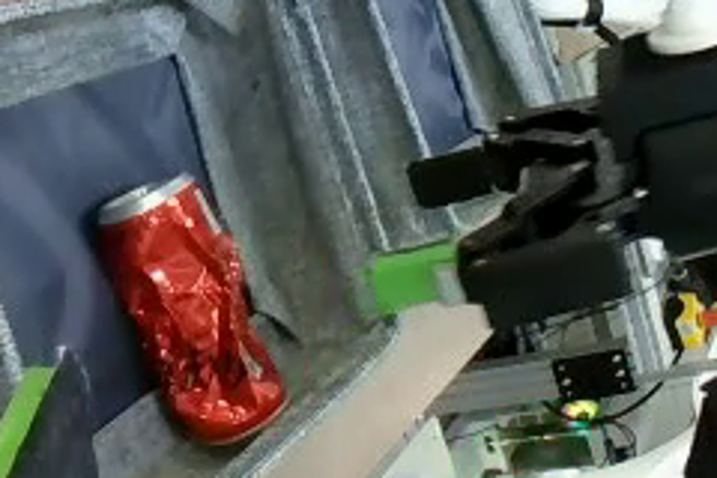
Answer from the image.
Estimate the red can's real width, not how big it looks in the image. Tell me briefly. Just about 0.055 metres.
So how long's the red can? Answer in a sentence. I'd put the red can at 0.131 metres.
